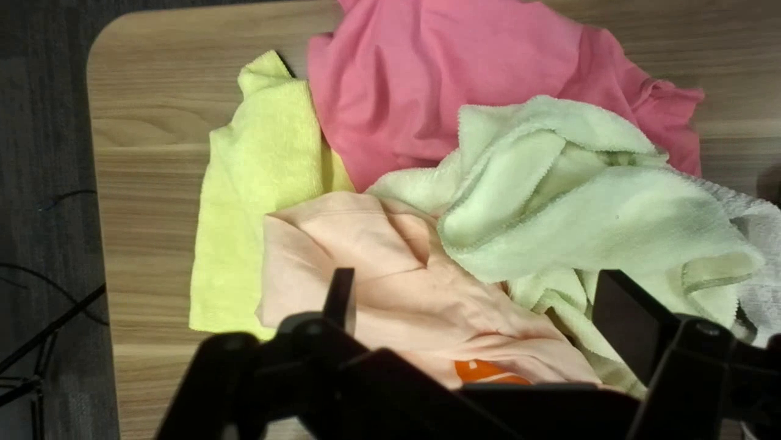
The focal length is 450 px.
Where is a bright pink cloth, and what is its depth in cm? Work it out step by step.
Location: (418, 57)
Opposite edges: (313, 95), (703, 95)
Size in pixels = 703 − 313 = 390 px
Real size ≈ 26.8 cm
Distance = focal length × real size / size in pixels = 450 × 26.8 / 390 = 30.9 cm
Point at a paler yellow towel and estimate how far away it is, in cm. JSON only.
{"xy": [557, 194], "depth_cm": 24.9}
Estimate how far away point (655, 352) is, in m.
0.125
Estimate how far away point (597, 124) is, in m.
0.269
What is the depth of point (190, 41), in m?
0.355
